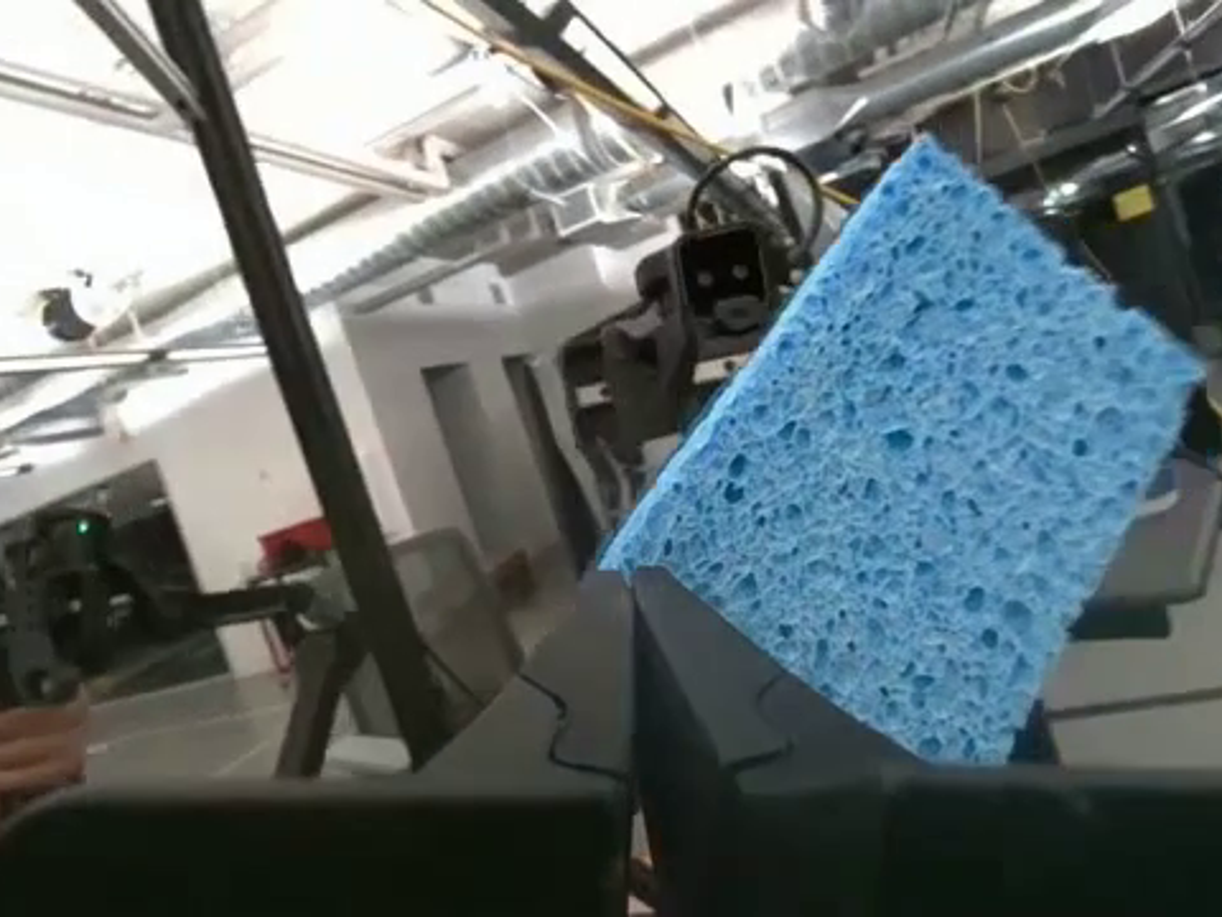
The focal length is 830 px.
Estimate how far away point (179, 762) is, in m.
4.70
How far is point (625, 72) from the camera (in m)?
2.84
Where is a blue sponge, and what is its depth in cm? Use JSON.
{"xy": [887, 508], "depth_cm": 11.6}
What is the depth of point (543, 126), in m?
4.59
